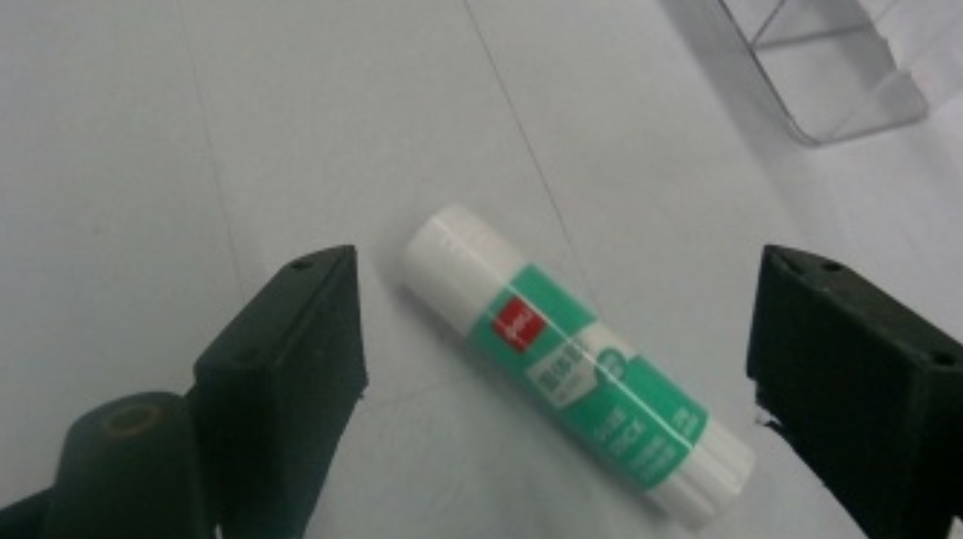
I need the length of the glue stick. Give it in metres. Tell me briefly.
I make the glue stick about 0.096 meters.
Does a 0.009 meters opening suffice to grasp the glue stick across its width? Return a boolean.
false
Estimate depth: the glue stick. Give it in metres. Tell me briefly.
About 0.145 meters.
